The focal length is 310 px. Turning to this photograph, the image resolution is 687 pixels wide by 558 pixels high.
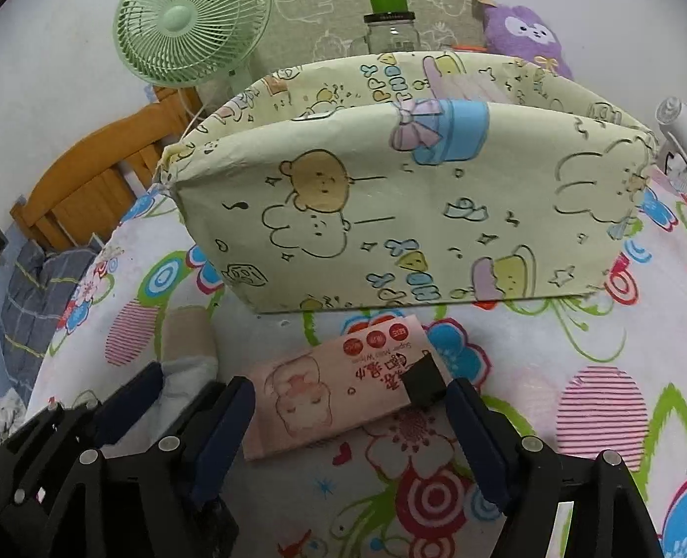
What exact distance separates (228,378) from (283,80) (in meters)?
0.202

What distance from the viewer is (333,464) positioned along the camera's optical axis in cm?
10.5

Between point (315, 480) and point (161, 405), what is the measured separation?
8.7 cm

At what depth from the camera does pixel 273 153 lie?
83 millimetres

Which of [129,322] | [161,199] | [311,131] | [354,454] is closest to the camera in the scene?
[311,131]

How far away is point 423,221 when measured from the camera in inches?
4.01

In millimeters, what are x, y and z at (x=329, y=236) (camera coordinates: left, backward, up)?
(5, -109, 15)

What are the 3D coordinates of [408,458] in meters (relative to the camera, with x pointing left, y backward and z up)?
(-0.025, -0.100, -0.069)

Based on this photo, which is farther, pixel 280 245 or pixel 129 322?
pixel 129 322

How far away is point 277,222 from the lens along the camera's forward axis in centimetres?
10.4

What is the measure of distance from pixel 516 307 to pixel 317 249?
0.101 m

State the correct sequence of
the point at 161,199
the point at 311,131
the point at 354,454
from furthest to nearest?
1. the point at 161,199
2. the point at 354,454
3. the point at 311,131

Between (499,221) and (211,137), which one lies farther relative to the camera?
(211,137)

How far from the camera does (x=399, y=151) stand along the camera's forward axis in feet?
0.268

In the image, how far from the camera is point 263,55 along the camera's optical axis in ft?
1.443

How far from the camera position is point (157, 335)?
0.558 ft

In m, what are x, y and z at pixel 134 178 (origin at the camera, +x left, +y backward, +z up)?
(0.528, -0.611, 0.267)

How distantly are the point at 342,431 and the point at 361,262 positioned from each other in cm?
6.7

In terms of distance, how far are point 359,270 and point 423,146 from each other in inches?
2.27

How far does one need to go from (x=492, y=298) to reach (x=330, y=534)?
0.408 feet

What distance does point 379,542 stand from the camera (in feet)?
0.262

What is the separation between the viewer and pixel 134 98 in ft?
1.524
